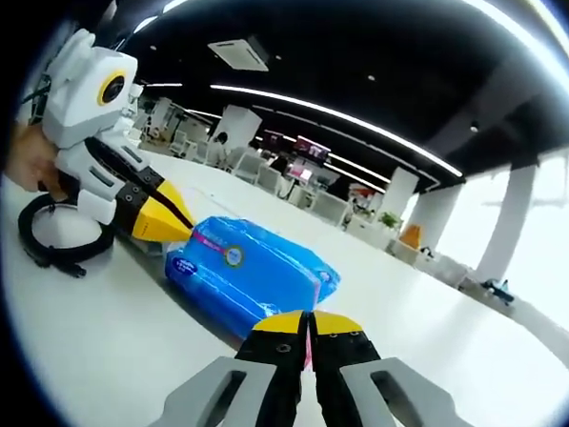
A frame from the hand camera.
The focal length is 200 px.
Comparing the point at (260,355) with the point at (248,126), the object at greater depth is the point at (248,126).
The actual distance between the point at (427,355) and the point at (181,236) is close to 319 mm.
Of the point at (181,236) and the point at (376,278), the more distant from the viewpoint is the point at (376,278).
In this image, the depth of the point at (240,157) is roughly 2671 mm.
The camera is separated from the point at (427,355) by 166 mm.
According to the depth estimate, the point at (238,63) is 2704 mm from the camera.
